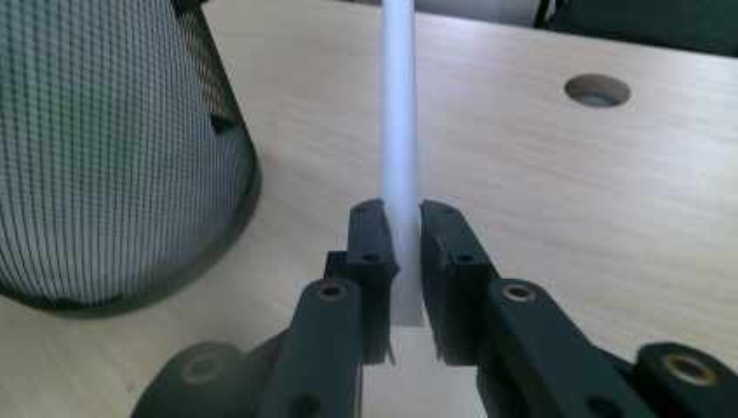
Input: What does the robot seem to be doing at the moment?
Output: Gripping a white rod-like object
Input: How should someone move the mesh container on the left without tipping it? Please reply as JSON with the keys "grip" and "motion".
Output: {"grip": "hold it firmly by its sides", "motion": "keep it upright and move it slowly"}
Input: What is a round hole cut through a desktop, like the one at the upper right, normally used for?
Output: Passing cables through
Input: Is it the surface at column 326, row 216 or the surface at column 408, row 32 that's farther from the camera?
Output: the surface at column 326, row 216
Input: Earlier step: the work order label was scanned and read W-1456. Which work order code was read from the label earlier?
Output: W-1456
Input: For this photo, is the surface at column 138, row 60 or the surface at column 698, row 223 closer to the camera?
Output: the surface at column 138, row 60
Input: Is it the tube located at column 401, row 148 or the surface at column 26, row 222 that's closer to the camera?
Output: the tube located at column 401, row 148
